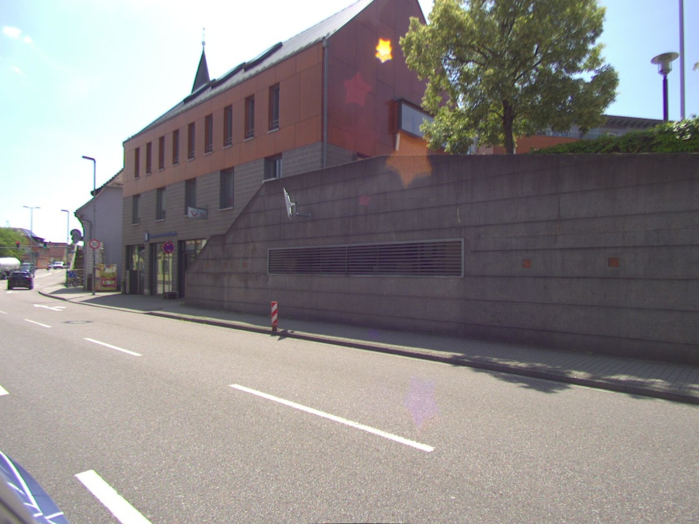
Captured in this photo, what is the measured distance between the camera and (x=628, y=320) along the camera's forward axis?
7.10m

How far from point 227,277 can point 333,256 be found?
4.59 meters

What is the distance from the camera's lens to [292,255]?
43.9 ft

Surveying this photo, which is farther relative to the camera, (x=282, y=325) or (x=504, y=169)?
(x=282, y=325)

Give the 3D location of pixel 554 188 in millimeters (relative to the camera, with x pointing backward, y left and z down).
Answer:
(-7987, -3822, -1324)

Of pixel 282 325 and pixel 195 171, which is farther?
pixel 195 171

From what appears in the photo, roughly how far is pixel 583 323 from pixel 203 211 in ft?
57.9

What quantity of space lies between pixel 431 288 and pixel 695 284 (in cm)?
475

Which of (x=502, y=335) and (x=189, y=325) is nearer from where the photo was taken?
(x=502, y=335)

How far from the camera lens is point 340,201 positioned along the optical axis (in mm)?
11850

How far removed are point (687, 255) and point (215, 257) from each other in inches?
558

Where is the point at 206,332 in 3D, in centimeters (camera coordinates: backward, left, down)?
(-1120, 361, 174)

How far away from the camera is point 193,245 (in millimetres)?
23835

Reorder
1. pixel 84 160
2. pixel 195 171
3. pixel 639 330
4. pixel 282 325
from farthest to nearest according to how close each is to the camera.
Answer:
pixel 84 160
pixel 195 171
pixel 282 325
pixel 639 330

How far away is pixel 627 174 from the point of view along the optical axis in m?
7.13

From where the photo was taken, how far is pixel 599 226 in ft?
24.3

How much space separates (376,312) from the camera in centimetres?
1088

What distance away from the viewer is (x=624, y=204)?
7.13 metres

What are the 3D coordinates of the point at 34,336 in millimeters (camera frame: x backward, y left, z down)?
(-9935, 6983, 1616)

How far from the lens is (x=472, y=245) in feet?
29.9

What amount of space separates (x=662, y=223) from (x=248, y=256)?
11725 millimetres

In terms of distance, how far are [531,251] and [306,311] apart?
6729 millimetres

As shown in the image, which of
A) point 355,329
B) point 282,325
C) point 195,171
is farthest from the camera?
point 195,171
